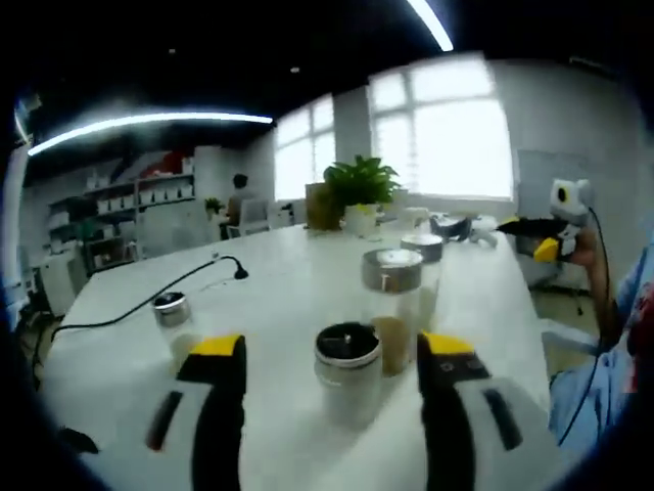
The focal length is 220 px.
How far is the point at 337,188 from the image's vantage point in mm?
969

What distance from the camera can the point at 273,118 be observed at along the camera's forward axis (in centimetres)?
387.5

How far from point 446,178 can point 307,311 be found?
236.0 centimetres

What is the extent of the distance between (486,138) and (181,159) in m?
5.737

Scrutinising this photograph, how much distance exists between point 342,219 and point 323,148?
2.639 metres

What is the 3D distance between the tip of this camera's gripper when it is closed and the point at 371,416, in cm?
10.5

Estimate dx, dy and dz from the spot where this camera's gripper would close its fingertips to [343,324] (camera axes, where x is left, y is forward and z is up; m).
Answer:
(-0.010, 0.015, -0.007)

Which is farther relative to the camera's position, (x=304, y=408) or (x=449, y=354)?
(x=304, y=408)

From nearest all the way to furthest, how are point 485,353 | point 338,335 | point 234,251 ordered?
1. point 338,335
2. point 485,353
3. point 234,251

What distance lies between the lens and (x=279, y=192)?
4.357 metres

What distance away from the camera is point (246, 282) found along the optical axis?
45.1 cm

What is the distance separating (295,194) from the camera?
398.8cm

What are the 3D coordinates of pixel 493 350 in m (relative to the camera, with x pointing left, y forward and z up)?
(-0.195, 0.179, -0.132)

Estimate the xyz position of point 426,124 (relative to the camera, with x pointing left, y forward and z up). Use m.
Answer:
(-1.116, 2.080, 1.399)

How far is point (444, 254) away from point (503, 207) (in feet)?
5.982

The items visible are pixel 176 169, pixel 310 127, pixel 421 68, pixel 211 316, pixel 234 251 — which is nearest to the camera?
pixel 211 316

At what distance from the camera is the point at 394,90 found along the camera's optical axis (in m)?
2.209

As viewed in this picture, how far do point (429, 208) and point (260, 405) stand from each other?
2.493 m

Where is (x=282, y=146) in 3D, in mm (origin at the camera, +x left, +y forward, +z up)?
(1046, 4042, 1978)

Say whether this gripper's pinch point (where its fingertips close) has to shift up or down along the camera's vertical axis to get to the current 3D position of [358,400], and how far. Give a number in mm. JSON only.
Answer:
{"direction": "down", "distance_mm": 61}

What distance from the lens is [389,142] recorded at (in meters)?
2.488

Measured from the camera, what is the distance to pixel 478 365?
0.230 ft

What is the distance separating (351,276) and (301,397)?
1.059 ft

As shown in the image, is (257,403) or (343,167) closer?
(257,403)

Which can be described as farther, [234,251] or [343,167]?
[343,167]

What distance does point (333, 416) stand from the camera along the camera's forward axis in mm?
125

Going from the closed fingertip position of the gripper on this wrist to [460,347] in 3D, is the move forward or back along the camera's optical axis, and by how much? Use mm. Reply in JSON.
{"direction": "back", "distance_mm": 33}
